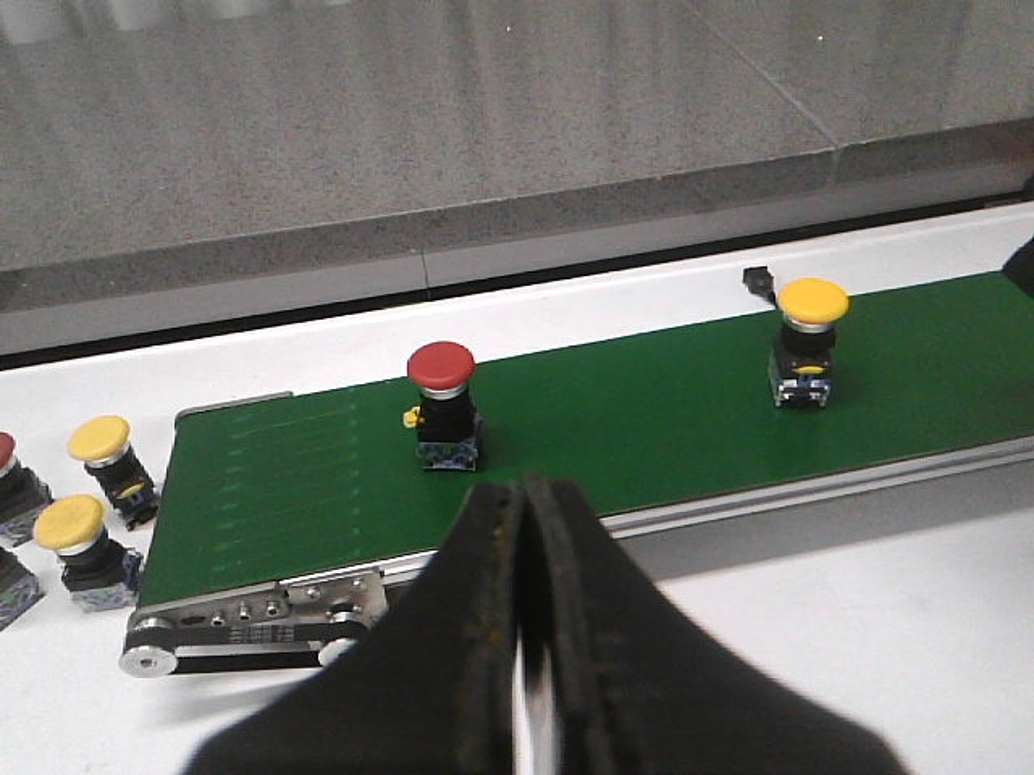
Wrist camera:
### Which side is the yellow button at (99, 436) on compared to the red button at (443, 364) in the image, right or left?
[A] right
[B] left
B

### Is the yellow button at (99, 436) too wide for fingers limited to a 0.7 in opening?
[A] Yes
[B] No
A

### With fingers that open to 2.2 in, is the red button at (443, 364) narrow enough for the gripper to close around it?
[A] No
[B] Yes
B

